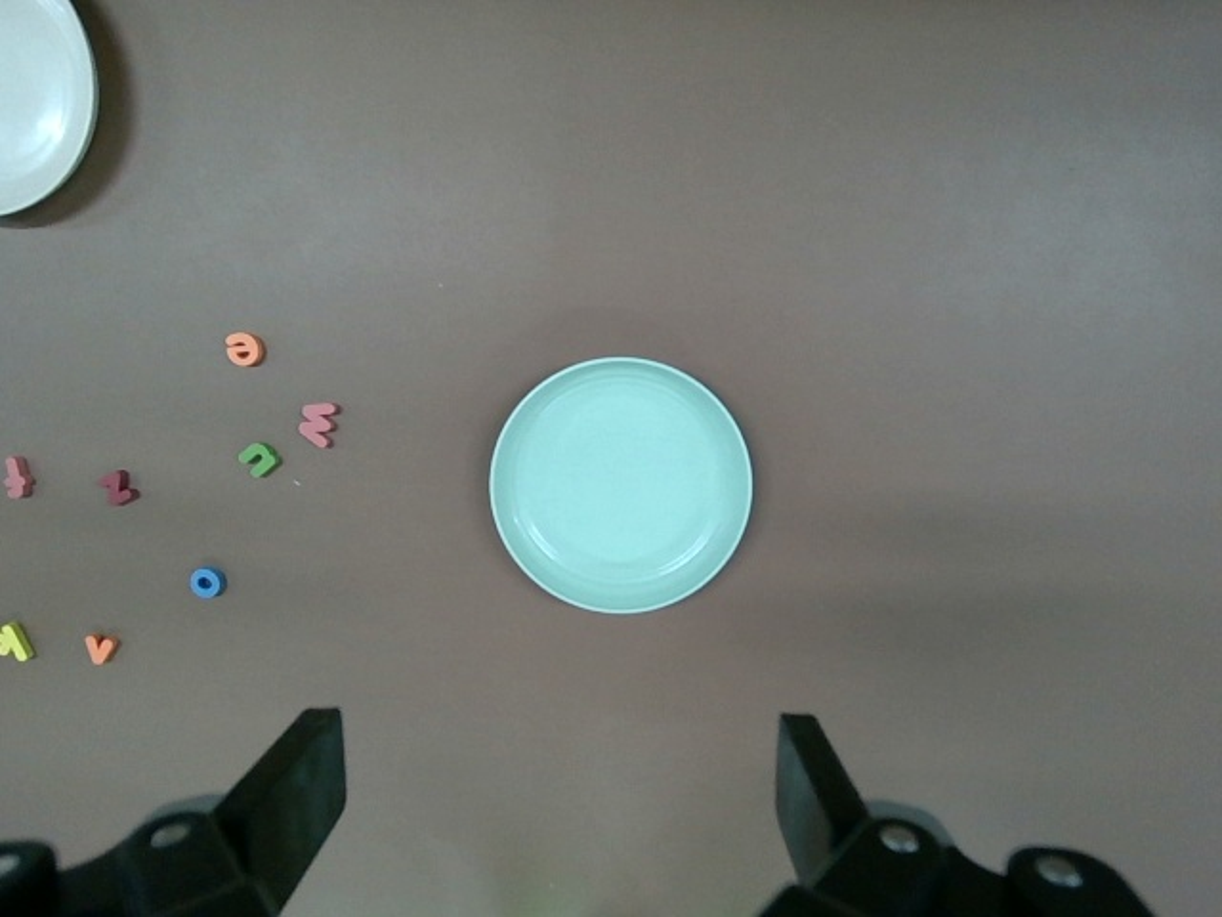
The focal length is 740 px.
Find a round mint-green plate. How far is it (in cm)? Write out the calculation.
Location: (621, 463)
Edge pixels: (491, 485), (751, 485)
Size in pixels = 751 - 491 = 260 px
Real size ~ 19.8 cm
Distance = focal length * real size / size in pixels = 740 * 19.8 / 260 = 56.4 cm
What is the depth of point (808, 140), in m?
0.533
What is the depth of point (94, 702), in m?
0.636
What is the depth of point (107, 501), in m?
0.602
